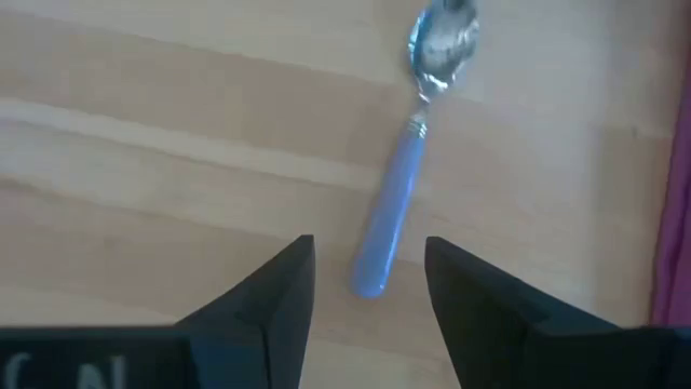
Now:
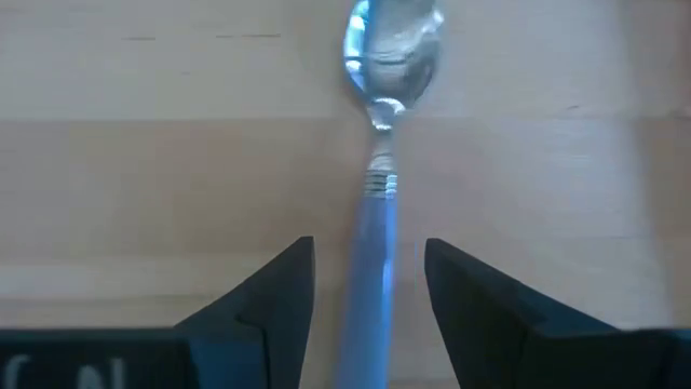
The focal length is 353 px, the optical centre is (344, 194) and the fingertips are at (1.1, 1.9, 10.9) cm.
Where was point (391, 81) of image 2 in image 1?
[435, 64]
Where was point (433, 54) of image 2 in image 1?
[468, 50]
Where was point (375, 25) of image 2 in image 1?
[431, 23]
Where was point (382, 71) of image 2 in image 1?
[430, 56]
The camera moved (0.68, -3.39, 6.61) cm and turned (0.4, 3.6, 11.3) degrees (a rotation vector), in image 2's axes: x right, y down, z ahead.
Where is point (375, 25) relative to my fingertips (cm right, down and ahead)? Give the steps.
In image 1: (431, 23)
Lens distortion: small
Without the rotation = (431, 23) rotated by (-0.4, -3.6, -11.3) degrees = (373, 16)
Disparity in y = 16 - 25 = -9 px, too small to triangulate
Estimated depth ~ 12.5 cm
Right of the camera = (x - centre x) * depth / focal length = (375 - 344) * 12.5 / 353 = 1.1 cm
Down from the camera = (y - centre y) * depth / focal length = (25 - 194) * 12.5 / 353 = -6.0 cm
Offset = (right, down, depth) - fingertips = (1.1, -6.0, 12.5) - (1.1, 1.9, 10.9) = (0.0, -7.9, 1.6) cm
Between the fingers? no
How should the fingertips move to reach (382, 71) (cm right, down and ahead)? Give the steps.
In image 1: (430, 56)
Lens distortion: small, but there's too little parallax to triangulate reliably
Estimated depth ~ 12.5 cm
Right of the camera = (x - centre x) * depth / focal length = (382 - 344) * 12.5 / 353 = 1.3 cm
Down from the camera = (y - centre y) * depth / focal length = (71 - 194) * 12.5 / 353 = -4.4 cm
Offset = (right, down, depth) - fingertips = (1.3, -4.4, 12.5) - (1.1, 1.9, 10.9) = (0.2, -6.3, 1.6) cm
Between the fingers? no
